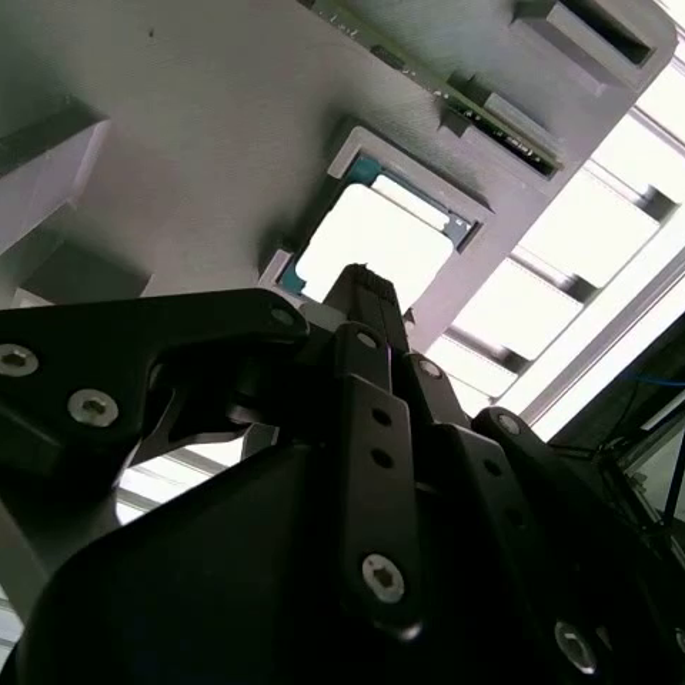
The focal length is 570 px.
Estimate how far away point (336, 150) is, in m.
0.184
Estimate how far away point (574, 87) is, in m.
0.176
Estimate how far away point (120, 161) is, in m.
0.189
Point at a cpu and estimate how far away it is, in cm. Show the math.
Position in the image: (381, 236)
Edge pixels: (317, 228), (421, 293)
Size in pixels = sqrt((421 - 317)^2 + (293 - 228)^2) = 123 px
Real size ≈ 4.3 cm
Depth = focal length * real size / size in pixels = 570 * 4.3 / 123 = 19.9 cm
